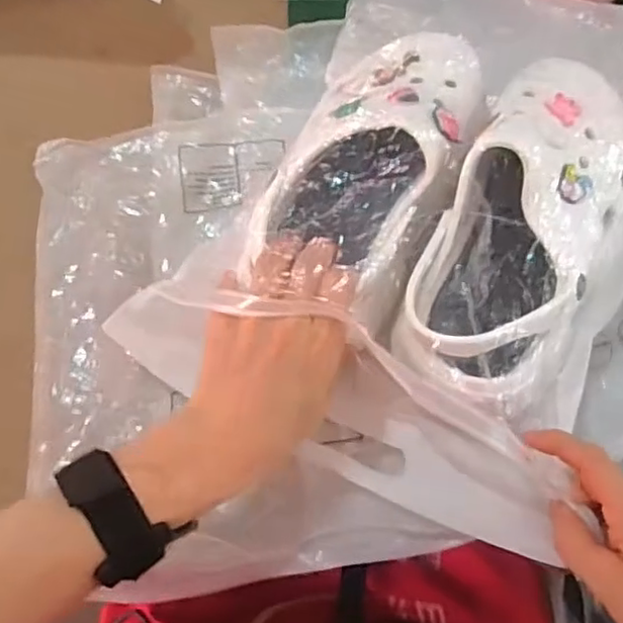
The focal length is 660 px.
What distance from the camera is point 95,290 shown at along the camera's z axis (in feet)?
1.513

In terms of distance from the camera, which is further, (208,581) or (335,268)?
(208,581)

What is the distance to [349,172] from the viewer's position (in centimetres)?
37.2

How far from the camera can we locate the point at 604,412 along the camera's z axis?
410 mm

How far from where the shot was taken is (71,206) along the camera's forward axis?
489 mm

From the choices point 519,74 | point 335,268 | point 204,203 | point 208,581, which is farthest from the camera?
point 204,203

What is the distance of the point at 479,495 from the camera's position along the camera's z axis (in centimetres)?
37.4

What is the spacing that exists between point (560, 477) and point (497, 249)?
0.132m

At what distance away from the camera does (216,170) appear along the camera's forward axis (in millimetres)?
500

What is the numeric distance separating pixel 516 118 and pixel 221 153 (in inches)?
8.88

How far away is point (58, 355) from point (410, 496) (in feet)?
0.792

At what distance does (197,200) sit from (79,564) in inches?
11.00

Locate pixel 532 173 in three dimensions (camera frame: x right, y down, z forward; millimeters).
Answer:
(126, -78, 360)

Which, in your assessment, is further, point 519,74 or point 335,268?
point 519,74

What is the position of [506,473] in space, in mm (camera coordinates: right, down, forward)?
(114, 93, 370)

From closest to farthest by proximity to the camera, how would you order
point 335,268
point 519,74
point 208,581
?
point 335,268
point 208,581
point 519,74

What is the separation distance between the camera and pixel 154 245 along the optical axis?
0.476 meters

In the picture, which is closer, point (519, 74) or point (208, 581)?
point (208, 581)

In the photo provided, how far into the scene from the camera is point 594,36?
429 mm

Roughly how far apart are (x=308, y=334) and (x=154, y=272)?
0.173 m

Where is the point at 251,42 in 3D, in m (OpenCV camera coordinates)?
(-0.045, -0.215, 0.531)

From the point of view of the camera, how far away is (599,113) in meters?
0.408

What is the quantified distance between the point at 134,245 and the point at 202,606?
1.047 ft
